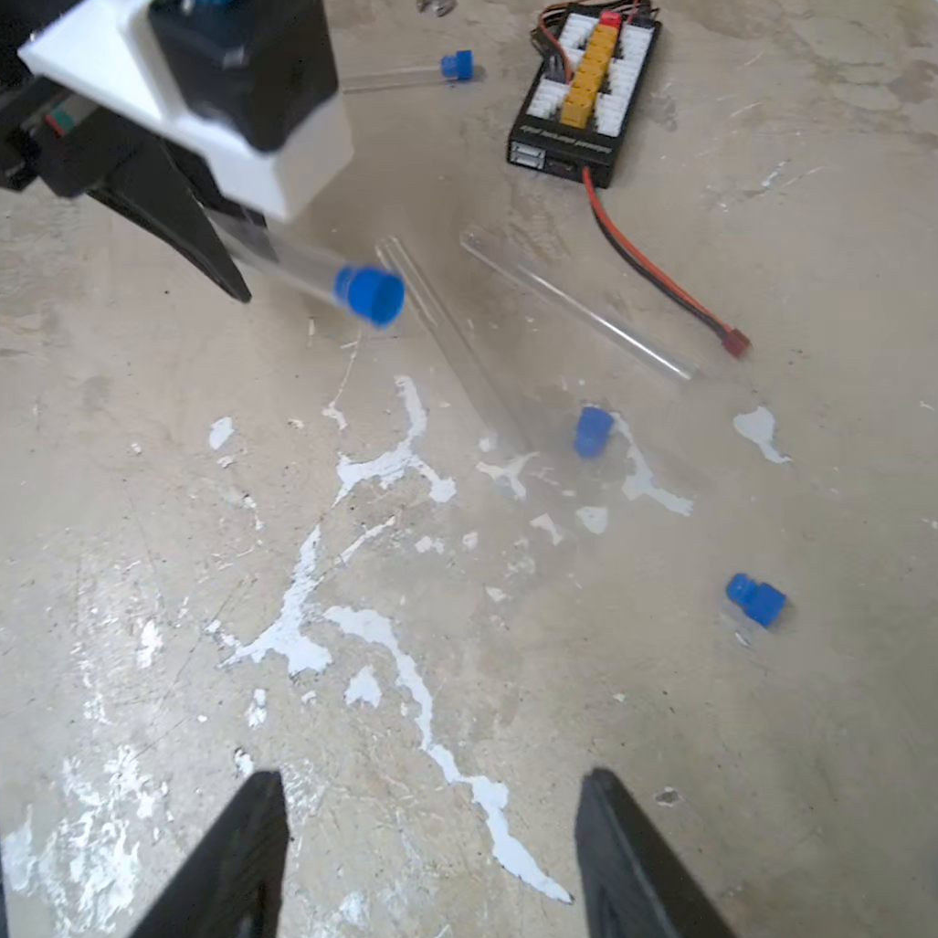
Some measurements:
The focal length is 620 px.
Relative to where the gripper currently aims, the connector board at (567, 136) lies 3.2 inches to the right and 3.3 inches up.
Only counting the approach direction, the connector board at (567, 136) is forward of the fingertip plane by 13.9 inches.
